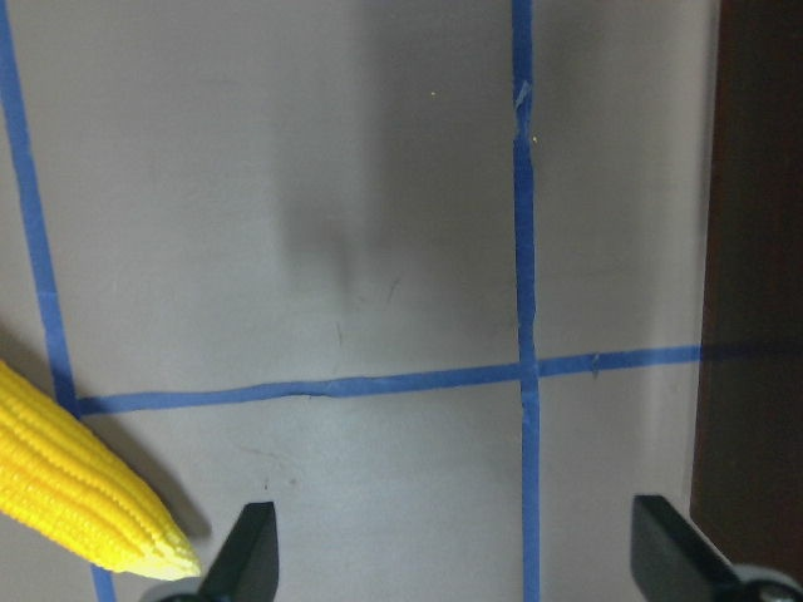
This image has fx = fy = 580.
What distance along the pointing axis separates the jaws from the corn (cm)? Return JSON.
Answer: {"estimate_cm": 10}
